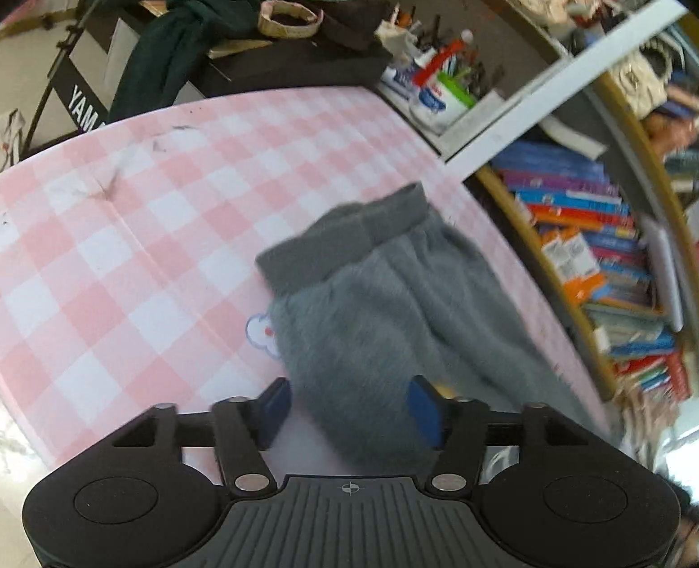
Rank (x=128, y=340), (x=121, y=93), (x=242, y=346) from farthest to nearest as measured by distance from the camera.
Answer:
(x=121, y=93), (x=242, y=346), (x=128, y=340)

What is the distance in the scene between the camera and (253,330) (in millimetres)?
178

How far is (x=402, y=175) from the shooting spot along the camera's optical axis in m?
0.382

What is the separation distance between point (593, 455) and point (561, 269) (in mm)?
564

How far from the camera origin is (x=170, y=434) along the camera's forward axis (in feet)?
0.238

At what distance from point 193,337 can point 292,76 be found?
31.1 cm

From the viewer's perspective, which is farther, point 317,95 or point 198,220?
point 317,95

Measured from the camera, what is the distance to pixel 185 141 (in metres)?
0.207

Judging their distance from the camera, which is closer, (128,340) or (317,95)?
(128,340)

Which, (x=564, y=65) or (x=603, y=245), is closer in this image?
(x=564, y=65)

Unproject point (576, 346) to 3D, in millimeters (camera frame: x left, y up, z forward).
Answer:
(-449, -117, 555)

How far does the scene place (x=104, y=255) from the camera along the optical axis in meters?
0.141

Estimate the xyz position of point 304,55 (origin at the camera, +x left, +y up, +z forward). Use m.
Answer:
(0.052, 0.271, 0.331)

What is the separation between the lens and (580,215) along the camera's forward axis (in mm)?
499

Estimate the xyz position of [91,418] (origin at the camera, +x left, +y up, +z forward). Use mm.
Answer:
(112, -55, 105)

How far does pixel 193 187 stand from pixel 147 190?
32 millimetres

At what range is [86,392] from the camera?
10.9cm

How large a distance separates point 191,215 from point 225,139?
0.281 feet

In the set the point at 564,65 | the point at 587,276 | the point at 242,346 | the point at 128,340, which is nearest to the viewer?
the point at 128,340

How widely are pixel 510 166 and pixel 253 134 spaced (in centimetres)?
44.7

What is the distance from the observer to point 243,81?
0.279 metres

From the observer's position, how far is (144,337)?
139 millimetres

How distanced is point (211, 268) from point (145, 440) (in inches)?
4.67
